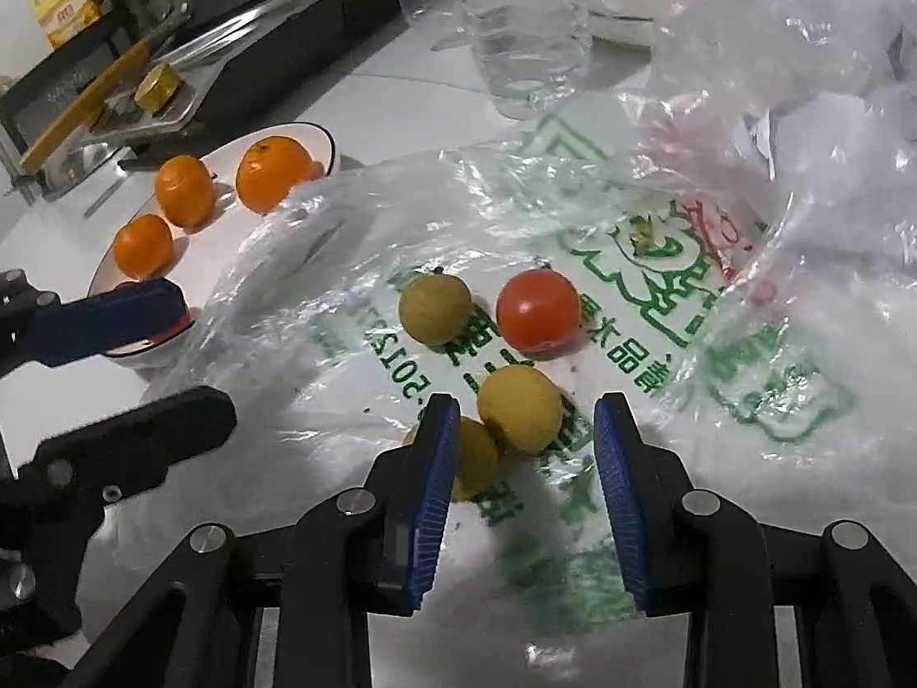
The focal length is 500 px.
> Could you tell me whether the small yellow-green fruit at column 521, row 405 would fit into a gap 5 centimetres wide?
Yes
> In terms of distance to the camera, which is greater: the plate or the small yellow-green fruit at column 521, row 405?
The plate
